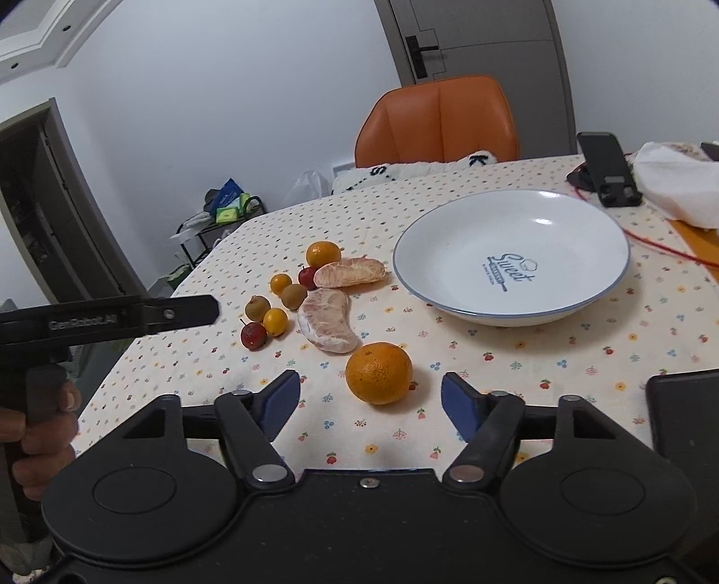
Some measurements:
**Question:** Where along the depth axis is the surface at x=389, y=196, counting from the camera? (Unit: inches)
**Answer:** 20.7 in

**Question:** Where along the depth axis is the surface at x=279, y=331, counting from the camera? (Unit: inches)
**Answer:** 11.9 in

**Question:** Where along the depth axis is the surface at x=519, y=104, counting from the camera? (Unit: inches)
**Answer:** 54.7 in

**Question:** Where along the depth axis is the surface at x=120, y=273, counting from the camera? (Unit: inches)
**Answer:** 88.6 in

